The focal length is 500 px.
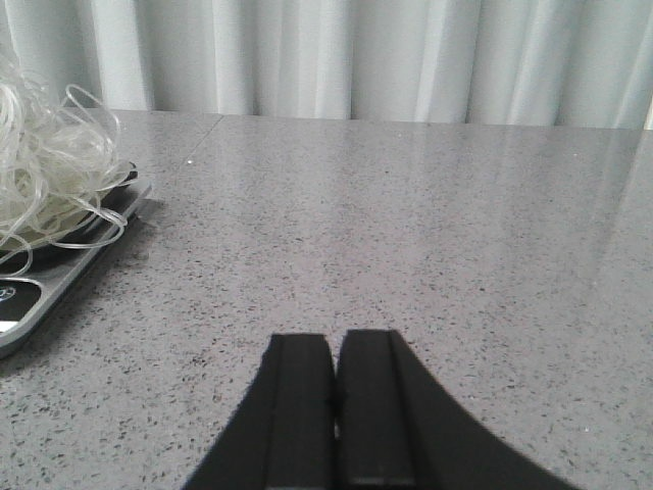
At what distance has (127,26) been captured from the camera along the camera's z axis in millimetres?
636

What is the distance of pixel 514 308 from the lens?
0.288 m

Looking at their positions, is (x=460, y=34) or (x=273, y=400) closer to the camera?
(x=273, y=400)

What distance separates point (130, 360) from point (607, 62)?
0.686m

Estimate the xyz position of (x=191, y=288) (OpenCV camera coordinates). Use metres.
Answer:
(-0.077, 0.032, 0.295)

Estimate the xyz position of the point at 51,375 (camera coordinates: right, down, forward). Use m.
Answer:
(-0.122, 0.064, 0.228)

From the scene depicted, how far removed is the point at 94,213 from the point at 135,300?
2.49 inches

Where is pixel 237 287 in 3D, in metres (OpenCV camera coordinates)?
(-0.051, 0.032, 0.298)

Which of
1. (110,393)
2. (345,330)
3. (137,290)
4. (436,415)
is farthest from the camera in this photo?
(137,290)

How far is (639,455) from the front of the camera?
0.199 metres

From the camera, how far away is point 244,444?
0.073m

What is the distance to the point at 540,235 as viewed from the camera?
378 millimetres

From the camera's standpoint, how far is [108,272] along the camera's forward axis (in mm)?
308

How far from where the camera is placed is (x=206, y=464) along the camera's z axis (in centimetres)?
6.9

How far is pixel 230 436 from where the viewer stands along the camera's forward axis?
0.246 ft

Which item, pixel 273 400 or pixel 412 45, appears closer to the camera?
pixel 273 400

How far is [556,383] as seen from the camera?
23.5 cm

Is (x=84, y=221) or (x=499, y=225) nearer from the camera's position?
(x=84, y=221)

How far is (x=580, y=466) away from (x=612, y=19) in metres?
0.628

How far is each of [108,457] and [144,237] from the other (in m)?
0.186

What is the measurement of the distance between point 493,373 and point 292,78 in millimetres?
551

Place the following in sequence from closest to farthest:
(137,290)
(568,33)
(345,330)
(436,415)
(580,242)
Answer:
(436,415), (345,330), (137,290), (580,242), (568,33)

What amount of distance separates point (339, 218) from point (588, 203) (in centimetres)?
22.2
